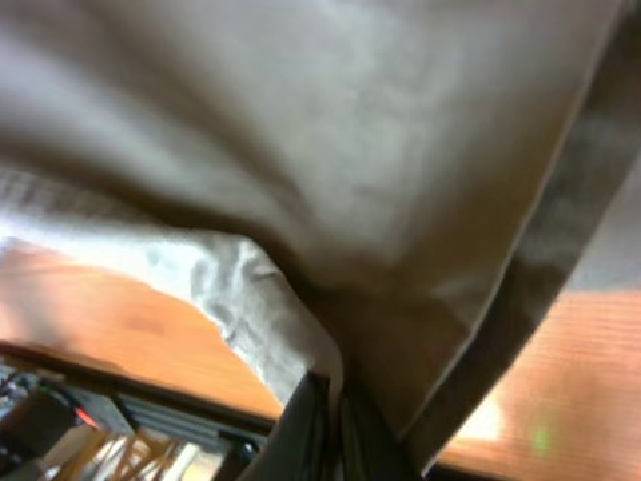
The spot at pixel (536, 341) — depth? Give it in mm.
about 222 mm
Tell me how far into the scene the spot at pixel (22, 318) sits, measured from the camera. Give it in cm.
about 50.8 cm
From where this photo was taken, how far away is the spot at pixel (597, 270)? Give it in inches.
about 7.1 in
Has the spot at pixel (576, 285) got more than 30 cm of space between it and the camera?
nope
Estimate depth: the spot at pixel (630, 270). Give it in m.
about 0.175 m
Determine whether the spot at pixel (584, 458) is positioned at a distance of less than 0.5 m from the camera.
yep
